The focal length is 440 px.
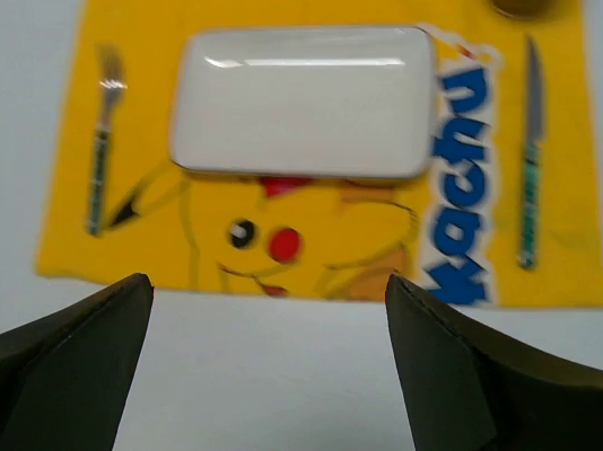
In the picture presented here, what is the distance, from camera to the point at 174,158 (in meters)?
0.44

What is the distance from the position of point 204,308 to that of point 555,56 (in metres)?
0.42

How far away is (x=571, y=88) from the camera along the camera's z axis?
0.43 metres

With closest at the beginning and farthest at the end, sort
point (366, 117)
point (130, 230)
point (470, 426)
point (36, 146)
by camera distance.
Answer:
1. point (470, 426)
2. point (366, 117)
3. point (130, 230)
4. point (36, 146)

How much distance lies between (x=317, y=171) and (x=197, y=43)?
0.642ft

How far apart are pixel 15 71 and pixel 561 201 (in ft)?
2.03

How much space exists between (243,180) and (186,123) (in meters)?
0.08

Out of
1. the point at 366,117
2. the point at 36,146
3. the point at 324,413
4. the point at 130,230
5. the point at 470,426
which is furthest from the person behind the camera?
the point at 36,146

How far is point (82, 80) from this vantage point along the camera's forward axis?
50.7 centimetres

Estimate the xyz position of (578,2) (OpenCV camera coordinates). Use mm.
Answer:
(273, -220, 448)

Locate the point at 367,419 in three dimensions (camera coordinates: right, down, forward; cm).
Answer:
(5.9, 17.4, 39.2)

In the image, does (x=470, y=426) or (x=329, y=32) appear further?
(x=329, y=32)

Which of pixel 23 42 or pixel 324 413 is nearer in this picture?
pixel 324 413

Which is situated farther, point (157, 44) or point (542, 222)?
point (157, 44)

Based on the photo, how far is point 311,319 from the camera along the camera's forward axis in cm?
41.7

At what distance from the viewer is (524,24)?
17.70 inches

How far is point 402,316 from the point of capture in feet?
0.44

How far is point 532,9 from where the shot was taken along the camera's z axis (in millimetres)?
446

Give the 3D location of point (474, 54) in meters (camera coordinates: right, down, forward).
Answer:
(0.173, -0.170, 0.449)

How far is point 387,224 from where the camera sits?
425 millimetres

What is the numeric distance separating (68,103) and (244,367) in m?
0.36

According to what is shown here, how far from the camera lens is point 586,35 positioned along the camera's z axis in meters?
0.44

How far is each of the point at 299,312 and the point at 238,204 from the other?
4.92 inches
